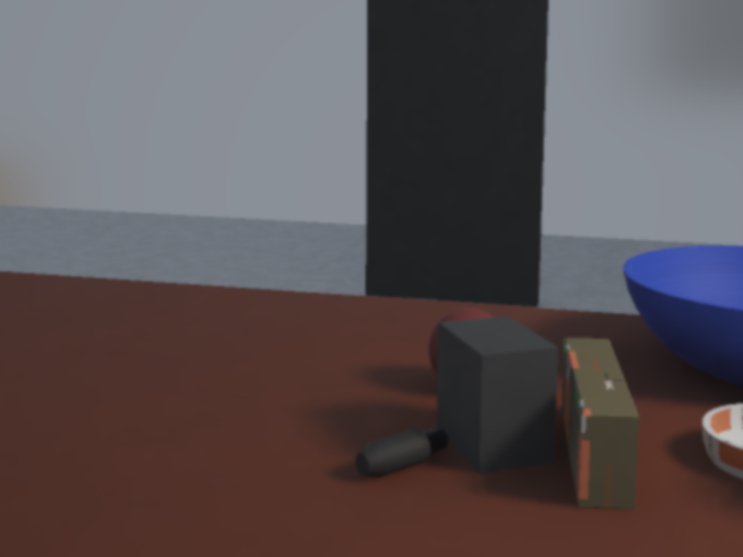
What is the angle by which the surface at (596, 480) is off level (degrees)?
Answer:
roughly 90°
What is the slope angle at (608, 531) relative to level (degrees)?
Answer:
roughly 0°
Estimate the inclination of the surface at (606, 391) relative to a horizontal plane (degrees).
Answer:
roughly 0°
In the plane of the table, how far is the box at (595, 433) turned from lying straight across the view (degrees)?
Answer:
roughly 83°
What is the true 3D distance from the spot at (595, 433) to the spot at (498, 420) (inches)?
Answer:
roughly 2 inches
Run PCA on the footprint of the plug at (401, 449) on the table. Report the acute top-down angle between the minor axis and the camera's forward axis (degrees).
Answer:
roughly 37°
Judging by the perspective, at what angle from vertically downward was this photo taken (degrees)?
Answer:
roughly 76°
